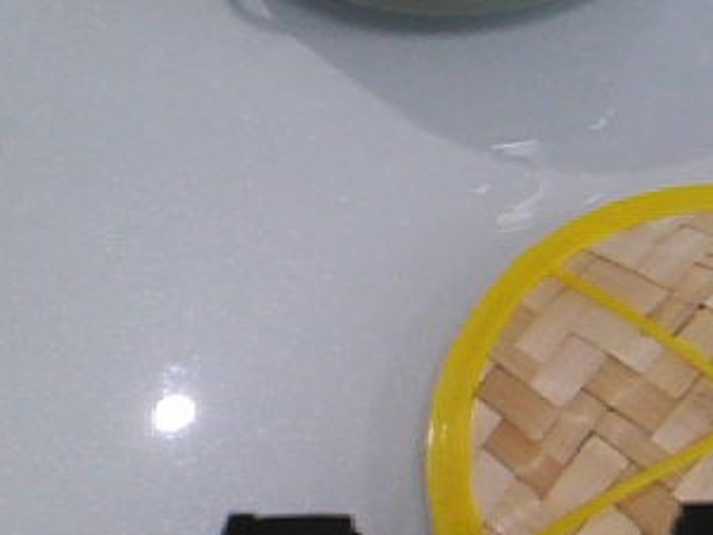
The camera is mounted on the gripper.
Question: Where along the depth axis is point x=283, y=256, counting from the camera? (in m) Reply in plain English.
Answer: Point x=283, y=256 sits about 0.468 metres away.

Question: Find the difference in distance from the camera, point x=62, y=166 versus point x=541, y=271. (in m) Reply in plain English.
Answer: It's 0.086 metres deeper.

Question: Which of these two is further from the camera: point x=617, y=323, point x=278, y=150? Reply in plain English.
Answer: I'd go with point x=278, y=150.

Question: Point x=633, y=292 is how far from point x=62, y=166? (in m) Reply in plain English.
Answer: About 0.248 metres.

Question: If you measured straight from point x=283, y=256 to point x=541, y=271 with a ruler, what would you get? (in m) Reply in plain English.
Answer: That's roughly 0.106 metres.

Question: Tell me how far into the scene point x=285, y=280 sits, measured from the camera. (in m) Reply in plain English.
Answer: Depth: 0.462 metres.

